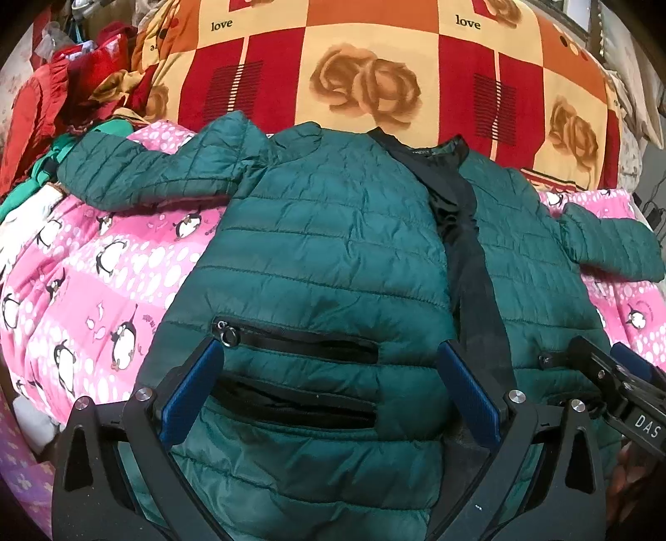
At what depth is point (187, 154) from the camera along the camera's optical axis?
23.9 centimetres

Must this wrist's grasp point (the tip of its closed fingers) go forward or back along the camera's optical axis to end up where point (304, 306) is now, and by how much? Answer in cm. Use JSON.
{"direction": "forward", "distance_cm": 4.1}

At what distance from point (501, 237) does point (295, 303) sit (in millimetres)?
236

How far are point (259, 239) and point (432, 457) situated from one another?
20.0 centimetres

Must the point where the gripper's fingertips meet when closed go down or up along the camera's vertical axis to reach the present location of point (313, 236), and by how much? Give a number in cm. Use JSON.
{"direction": "up", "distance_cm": 6.5}

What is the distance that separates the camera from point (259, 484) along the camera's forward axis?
10.2 centimetres

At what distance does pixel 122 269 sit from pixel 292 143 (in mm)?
272

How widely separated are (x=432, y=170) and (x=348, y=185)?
0.460ft

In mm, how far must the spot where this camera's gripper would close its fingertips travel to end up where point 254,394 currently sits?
57

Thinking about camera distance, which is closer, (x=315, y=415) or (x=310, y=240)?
(x=315, y=415)

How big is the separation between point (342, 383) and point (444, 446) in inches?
2.91

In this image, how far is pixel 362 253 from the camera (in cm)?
20.4

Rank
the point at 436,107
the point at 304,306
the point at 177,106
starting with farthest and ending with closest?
the point at 177,106
the point at 436,107
the point at 304,306

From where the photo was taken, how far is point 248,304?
0.168 m

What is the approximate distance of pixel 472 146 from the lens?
1.239 feet

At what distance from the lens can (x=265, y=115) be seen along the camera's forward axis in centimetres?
40.1

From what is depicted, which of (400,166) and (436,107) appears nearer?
(400,166)

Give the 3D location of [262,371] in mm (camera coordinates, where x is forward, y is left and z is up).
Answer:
(143, 40, -59)

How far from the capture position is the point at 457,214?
0.246 meters

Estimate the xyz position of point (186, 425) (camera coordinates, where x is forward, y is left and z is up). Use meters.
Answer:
(0.068, 0.050, -0.053)

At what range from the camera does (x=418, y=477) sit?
10.1cm

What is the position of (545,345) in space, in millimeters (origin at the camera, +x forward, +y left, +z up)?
(157, -186, -63)

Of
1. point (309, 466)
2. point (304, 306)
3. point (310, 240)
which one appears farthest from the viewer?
point (310, 240)

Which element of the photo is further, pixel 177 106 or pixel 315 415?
pixel 177 106

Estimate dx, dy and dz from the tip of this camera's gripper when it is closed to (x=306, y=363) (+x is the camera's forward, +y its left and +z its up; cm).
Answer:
(1.7, 1.4, -2.0)

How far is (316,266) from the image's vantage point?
19.2 cm

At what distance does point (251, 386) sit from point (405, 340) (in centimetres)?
10.1
